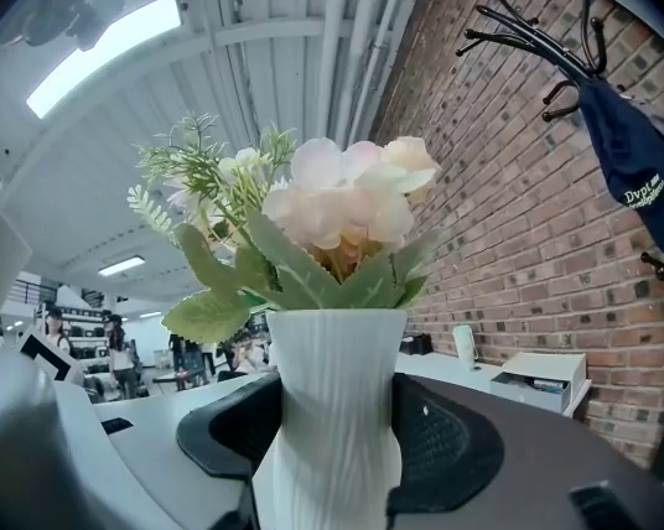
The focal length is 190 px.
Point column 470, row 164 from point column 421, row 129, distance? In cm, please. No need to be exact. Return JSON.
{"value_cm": 39}
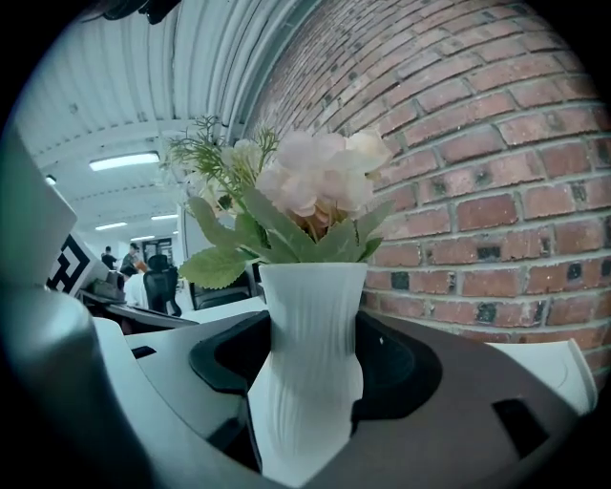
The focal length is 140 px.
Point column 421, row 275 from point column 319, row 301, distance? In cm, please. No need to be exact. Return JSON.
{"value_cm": 27}
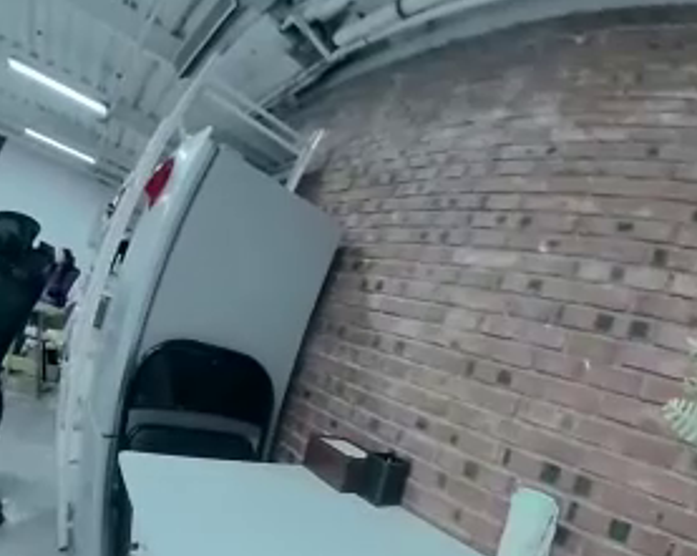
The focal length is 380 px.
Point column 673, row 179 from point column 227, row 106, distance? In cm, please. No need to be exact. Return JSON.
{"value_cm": 170}
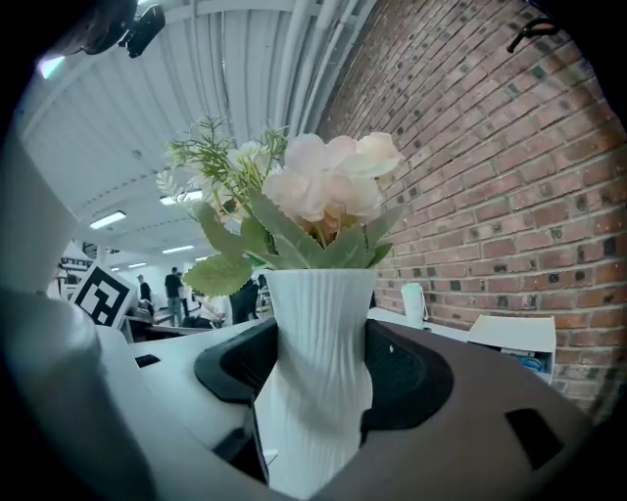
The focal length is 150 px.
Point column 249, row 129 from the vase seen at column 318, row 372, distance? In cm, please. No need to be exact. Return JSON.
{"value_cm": 228}
